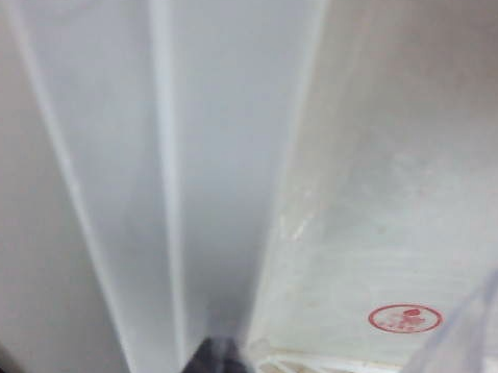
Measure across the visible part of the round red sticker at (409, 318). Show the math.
Actual size ≈ 2.6 cm
Edge pixels: (369, 316), (442, 321)
Apparent size = √((442 − 369)² + (321 − 316)²) = 73 px
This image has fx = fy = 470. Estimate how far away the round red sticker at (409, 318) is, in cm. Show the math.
Depth = focal length × actual size / apparent size = 470 × 2.6 / 73 = 16.7 cm
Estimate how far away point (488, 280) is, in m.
0.149
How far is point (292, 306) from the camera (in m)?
0.172
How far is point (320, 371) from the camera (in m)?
0.202
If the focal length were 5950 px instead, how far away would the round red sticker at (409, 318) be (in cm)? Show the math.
Depth = focal length × actual size / apparent size = 5950 × 2.6 / 73 = 211.9 cm
